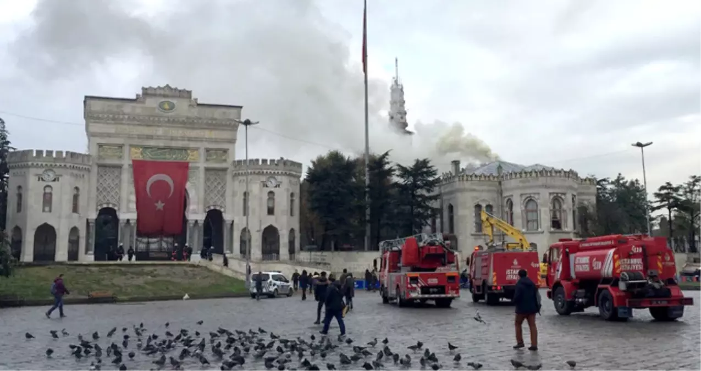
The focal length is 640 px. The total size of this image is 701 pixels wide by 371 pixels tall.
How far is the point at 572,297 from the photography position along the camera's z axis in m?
19.7

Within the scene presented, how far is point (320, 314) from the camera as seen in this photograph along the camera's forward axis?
20.0 m

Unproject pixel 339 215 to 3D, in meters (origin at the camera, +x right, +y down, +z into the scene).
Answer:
(-0.87, 2.36, 51.22)

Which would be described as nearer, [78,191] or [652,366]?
[652,366]

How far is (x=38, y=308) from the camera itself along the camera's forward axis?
27453mm

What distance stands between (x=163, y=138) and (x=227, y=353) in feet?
144

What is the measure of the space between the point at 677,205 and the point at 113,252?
4637 centimetres

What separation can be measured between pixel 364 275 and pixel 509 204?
47.9 ft

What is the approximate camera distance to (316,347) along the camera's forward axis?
1190cm

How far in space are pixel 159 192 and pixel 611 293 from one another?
38931mm

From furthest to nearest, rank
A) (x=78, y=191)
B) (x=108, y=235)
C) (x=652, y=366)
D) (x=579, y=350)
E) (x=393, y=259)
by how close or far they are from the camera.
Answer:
(x=108, y=235) > (x=78, y=191) > (x=393, y=259) > (x=579, y=350) > (x=652, y=366)

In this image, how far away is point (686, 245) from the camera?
243 feet

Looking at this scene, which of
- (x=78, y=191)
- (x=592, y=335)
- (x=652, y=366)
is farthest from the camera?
(x=78, y=191)

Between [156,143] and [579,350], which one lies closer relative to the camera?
[579,350]

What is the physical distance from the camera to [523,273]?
12.5 metres

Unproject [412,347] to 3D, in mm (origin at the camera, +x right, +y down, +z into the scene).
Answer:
(1094, 2882, 11445)

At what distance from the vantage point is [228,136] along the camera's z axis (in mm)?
55094

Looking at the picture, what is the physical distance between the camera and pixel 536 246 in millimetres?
53156

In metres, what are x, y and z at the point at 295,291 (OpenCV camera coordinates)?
(-3.56, 6.87, 41.72)

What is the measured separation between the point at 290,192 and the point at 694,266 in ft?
106

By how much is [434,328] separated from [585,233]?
4240cm

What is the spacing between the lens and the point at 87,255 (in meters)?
50.2
